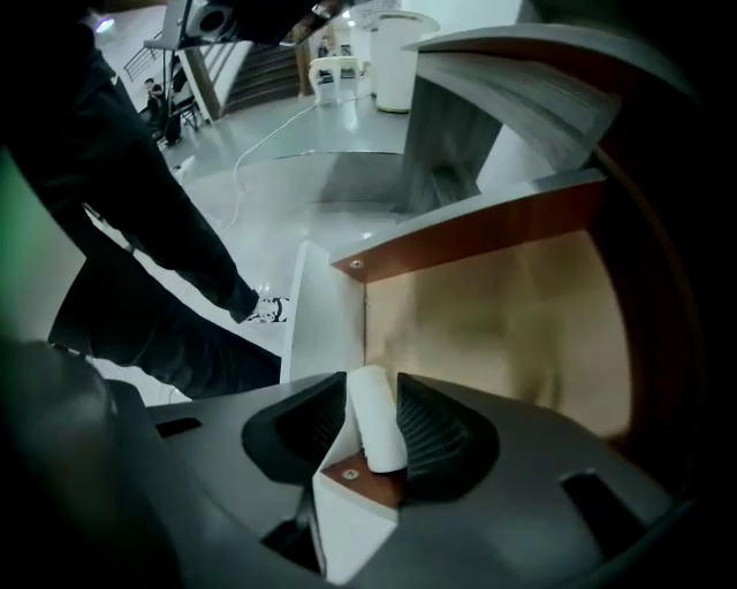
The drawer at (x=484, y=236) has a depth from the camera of 10.8 centimetres.
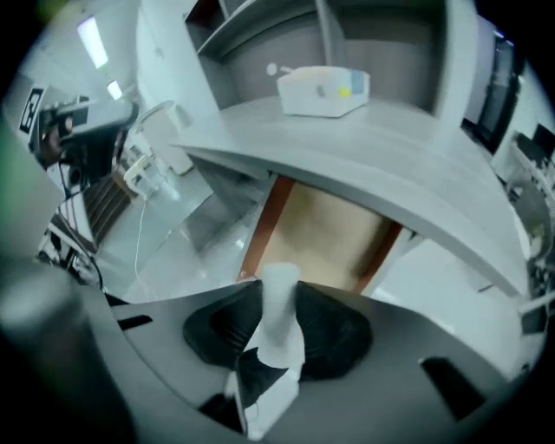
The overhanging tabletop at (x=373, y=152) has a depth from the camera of 6.9 centimetres.
